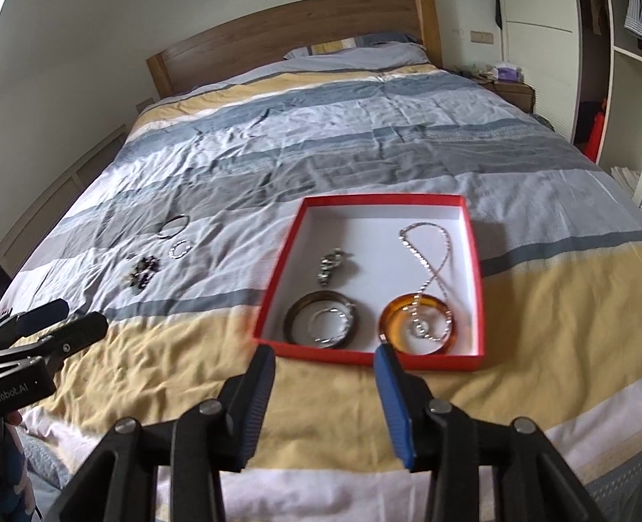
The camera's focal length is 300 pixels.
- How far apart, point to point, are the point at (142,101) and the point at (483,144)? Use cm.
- I'd say 223.6 centimetres.
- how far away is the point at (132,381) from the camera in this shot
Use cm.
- It's 26.9 centimetres away.
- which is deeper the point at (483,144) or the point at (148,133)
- The farther one is the point at (148,133).
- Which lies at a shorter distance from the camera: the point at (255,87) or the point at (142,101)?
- The nearer one is the point at (255,87).
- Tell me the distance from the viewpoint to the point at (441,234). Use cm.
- Approximately 33.7 centimetres.
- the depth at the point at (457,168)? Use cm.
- Roughly 43.8 centimetres.
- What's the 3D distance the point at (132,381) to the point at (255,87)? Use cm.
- I get 139.5 centimetres.
